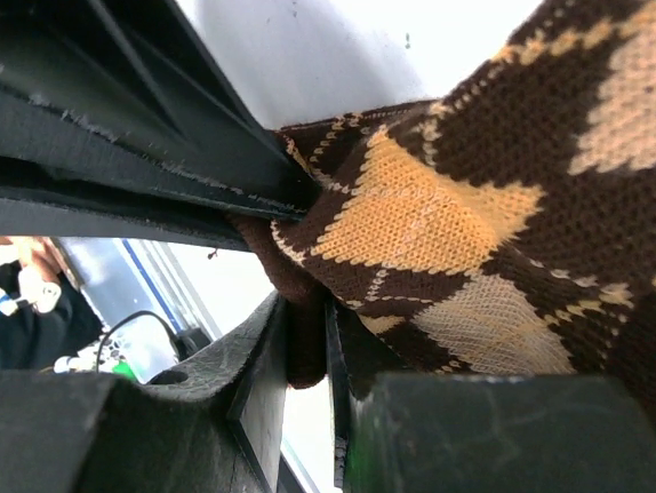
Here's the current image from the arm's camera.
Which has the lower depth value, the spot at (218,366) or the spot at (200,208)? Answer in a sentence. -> In the depth comparison of the spot at (218,366) and the spot at (200,208), the closer one is the spot at (218,366).
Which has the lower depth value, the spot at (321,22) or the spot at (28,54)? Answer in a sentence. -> In the depth comparison of the spot at (321,22) and the spot at (28,54), the closer one is the spot at (28,54).
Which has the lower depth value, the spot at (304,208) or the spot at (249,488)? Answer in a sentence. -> In the depth comparison of the spot at (304,208) and the spot at (249,488), the closer one is the spot at (249,488).
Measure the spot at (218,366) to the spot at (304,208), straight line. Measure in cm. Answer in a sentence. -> Taking depth into account, the spot at (218,366) and the spot at (304,208) are 4.6 cm apart.
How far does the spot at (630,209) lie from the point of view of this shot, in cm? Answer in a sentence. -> The depth of the spot at (630,209) is 6.2 cm.
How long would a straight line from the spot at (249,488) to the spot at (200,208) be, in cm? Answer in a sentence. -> Taking depth into account, the spot at (249,488) and the spot at (200,208) are 6.1 cm apart.
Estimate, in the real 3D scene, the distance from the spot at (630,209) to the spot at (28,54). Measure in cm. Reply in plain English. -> Straight-line distance, the spot at (630,209) to the spot at (28,54): 9.4 cm.
